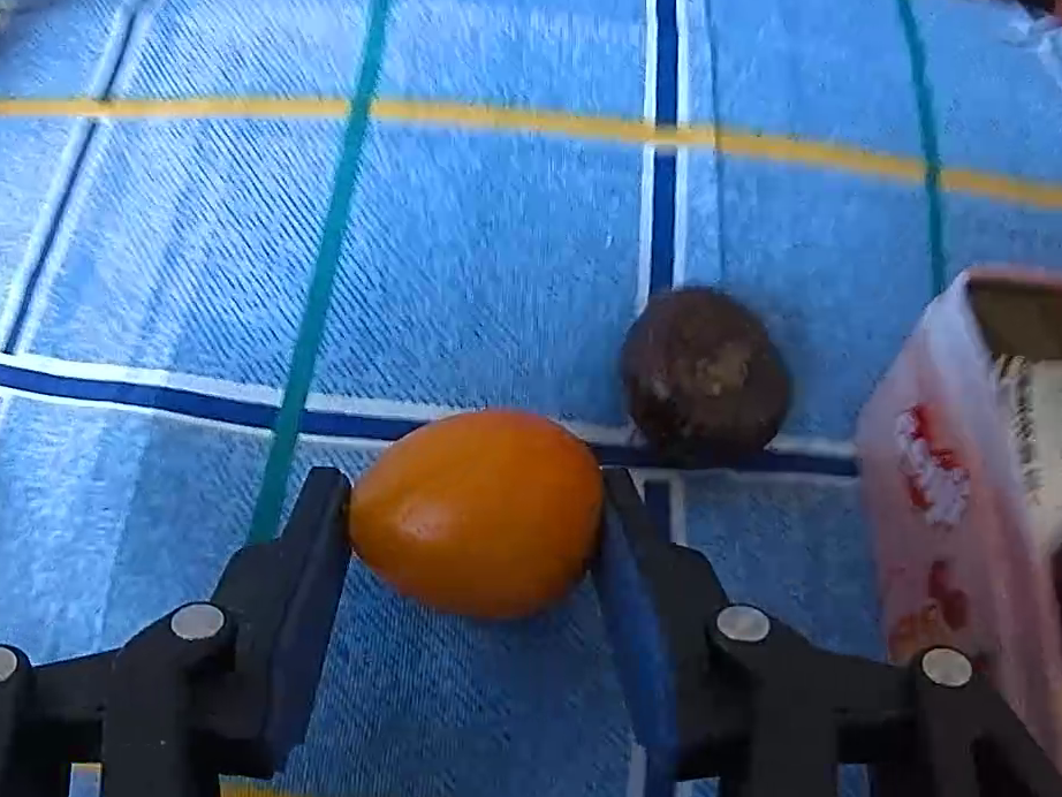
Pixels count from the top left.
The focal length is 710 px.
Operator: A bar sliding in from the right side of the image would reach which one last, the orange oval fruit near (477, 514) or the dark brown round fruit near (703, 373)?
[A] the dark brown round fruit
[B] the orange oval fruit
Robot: [B]
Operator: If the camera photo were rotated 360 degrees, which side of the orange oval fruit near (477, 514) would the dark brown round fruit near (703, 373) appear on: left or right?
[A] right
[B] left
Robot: [A]
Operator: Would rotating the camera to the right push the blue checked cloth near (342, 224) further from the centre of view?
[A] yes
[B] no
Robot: [A]
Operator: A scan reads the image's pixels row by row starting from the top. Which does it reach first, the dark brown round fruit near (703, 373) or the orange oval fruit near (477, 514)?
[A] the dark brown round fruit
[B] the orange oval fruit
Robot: [A]
